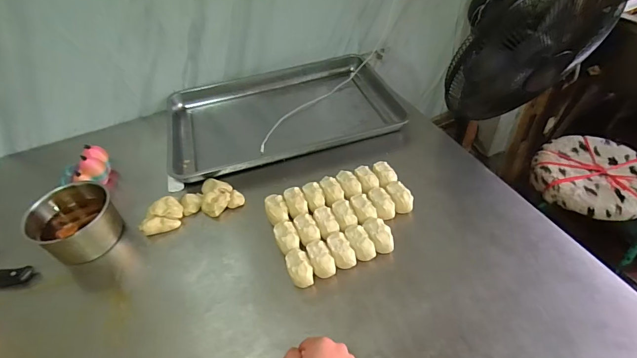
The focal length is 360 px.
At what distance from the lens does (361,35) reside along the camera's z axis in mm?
1256

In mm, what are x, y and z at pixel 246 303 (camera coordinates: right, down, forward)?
(-130, 226, 661)

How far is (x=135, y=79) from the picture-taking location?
108.6 centimetres

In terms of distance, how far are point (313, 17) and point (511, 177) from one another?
1.115 metres

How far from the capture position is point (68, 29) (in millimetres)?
931

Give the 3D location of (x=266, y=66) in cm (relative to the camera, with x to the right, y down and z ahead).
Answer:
(-16.5, -36.2, 118.8)

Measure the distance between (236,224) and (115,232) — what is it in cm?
25.8

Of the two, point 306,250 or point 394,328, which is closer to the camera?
point 394,328

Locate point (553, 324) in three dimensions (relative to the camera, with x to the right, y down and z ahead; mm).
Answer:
(374, 232, 560)

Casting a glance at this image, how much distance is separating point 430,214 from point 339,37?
2.456ft

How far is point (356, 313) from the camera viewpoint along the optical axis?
0.618m

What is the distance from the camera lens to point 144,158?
3.483 feet

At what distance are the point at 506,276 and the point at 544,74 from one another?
533 mm

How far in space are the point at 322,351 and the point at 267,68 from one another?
3.109 feet

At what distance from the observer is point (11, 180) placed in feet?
3.650

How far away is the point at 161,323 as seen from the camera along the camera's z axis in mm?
650

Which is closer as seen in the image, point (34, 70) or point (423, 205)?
point (423, 205)

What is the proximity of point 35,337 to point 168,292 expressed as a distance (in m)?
0.325

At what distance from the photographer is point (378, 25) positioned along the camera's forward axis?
4.070 ft

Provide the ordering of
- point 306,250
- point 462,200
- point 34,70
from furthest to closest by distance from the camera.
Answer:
point 34,70 > point 462,200 > point 306,250

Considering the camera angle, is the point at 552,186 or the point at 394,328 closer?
the point at 394,328

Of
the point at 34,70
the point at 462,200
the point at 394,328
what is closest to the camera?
the point at 394,328

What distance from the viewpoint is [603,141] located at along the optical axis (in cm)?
107.9
